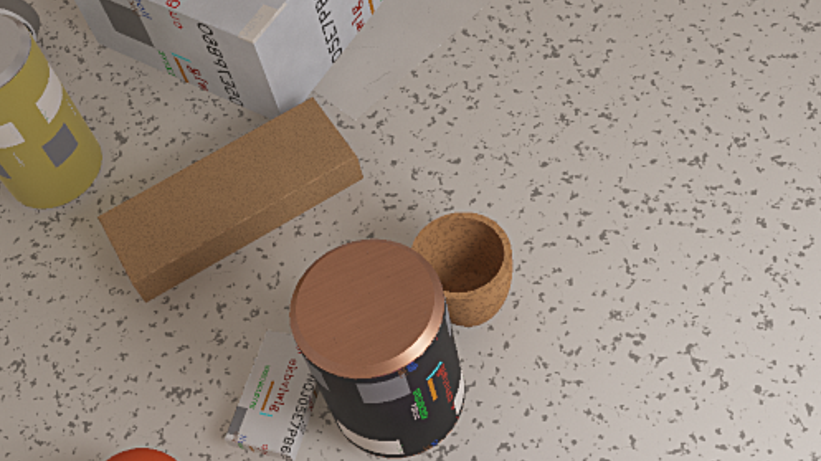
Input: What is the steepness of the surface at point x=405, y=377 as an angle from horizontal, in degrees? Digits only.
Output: 90
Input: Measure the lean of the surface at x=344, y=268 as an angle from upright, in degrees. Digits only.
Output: 90
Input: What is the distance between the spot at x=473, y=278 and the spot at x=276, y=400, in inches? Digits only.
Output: 5.2
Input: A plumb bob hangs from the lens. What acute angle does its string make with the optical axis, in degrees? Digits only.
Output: 33
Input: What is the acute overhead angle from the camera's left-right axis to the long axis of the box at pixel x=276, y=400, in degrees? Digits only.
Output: 74
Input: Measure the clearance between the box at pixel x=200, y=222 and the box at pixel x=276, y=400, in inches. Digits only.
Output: 2.6
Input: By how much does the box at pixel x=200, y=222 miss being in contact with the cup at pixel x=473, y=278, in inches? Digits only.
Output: 3.3
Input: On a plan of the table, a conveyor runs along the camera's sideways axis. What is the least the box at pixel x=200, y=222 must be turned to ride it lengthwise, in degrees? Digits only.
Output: 31
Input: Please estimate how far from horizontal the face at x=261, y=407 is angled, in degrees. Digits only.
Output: 0
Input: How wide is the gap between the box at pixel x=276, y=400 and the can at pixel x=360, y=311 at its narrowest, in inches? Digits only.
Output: 0.3
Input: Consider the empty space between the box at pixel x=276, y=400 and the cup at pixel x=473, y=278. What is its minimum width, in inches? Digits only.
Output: 2.3
